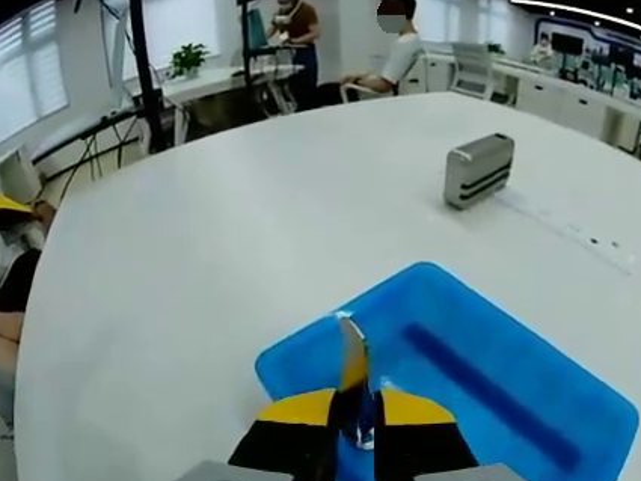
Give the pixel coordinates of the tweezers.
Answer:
[350, 362]

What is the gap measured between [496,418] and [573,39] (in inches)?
207.53

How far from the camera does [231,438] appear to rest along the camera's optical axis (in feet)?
0.519

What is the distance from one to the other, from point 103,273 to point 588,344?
464 mm

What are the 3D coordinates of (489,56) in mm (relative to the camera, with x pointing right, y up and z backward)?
(1337, 1512, -2010)

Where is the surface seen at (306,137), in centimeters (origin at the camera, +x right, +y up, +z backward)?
(-2.7, 18.8, -56.6)

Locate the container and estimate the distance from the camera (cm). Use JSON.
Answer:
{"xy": [515, 401], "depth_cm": 14.7}

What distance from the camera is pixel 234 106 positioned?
2.393 meters

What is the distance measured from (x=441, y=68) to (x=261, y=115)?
1707 mm

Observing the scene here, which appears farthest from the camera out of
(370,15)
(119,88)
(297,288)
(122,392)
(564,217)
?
(370,15)

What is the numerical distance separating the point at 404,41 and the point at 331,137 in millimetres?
1470

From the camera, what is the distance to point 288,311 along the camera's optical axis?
0.783 feet

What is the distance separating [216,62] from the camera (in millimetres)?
3713

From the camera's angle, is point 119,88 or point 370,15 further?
point 370,15

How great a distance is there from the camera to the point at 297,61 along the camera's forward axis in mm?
2188

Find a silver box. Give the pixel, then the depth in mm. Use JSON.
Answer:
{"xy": [478, 169], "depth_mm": 308}

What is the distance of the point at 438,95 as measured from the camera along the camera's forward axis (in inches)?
34.10

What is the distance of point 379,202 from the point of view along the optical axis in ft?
1.169

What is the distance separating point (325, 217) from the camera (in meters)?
0.340

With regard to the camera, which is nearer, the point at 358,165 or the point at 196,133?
the point at 358,165
